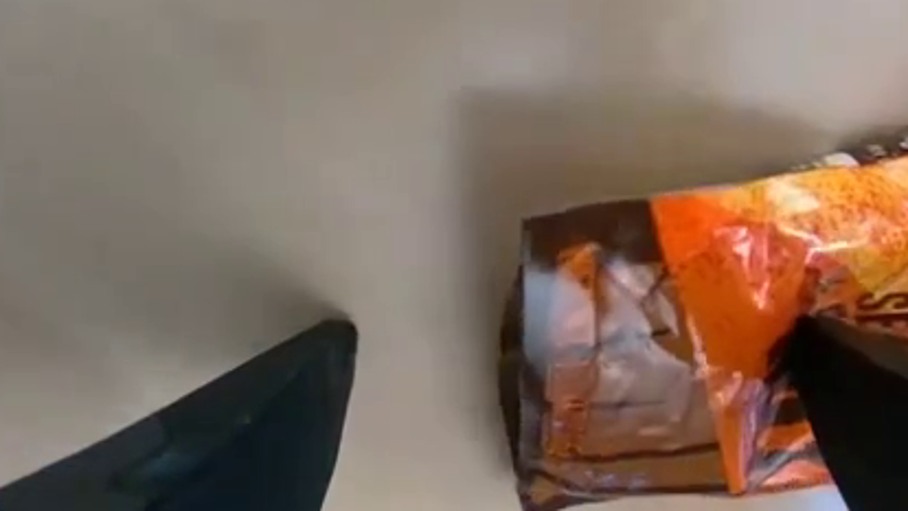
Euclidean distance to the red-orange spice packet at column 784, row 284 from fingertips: 3.4 cm
